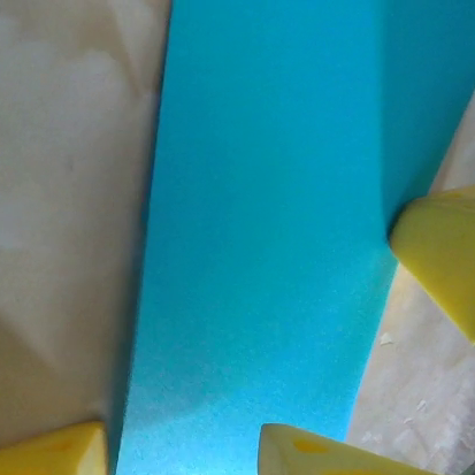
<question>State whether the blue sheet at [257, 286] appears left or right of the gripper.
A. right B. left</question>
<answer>A. right</answer>
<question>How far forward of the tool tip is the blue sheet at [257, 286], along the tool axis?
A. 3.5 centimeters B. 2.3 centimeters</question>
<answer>B. 2.3 centimeters</answer>
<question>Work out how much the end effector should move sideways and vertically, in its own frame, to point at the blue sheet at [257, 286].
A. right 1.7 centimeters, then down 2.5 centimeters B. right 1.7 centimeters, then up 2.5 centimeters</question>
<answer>B. right 1.7 centimeters, then up 2.5 centimeters</answer>
